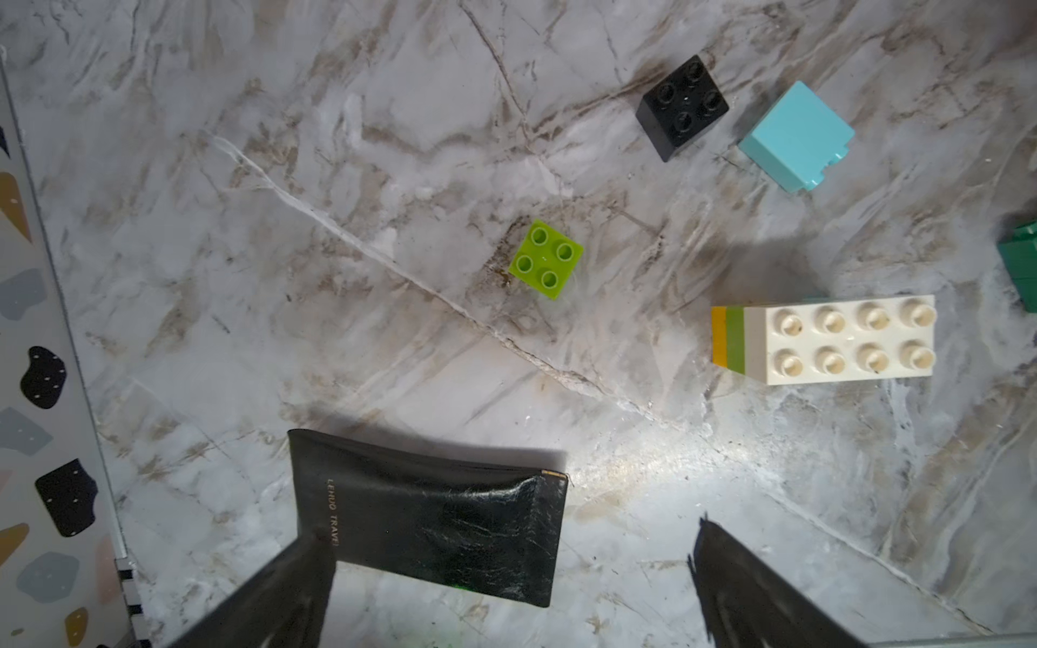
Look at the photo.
A person stands opposite the camera, facing it. Is 'reach right from the black four-stud brick at pixel (681,106)' the right advice for getting the black pouch at pixel (437,534)?
Answer:
yes
In a Ken Burns effect going from the white eight-stud brick at pixel (847,341) to the black four-stud brick at pixel (681,106), does the view drift right or left?
Answer:
left
In a horizontally flipped copy of this image, which side of the light-blue brick at pixel (796,138) would the black pouch at pixel (437,534) be on, left or right?
Answer:
right
Assuming the black pouch at pixel (437,534) and the white eight-stud brick at pixel (847,341) were identical in real size, which would cover fewer pixels, the white eight-stud brick at pixel (847,341) or the black pouch at pixel (437,534)?
Answer:
the black pouch
If a caption for this image read 'the lime four-stud brick at pixel (546,260) is on the left, the light-blue brick at pixel (796,138) is on the right', would the caption contain an error?
Answer:
no
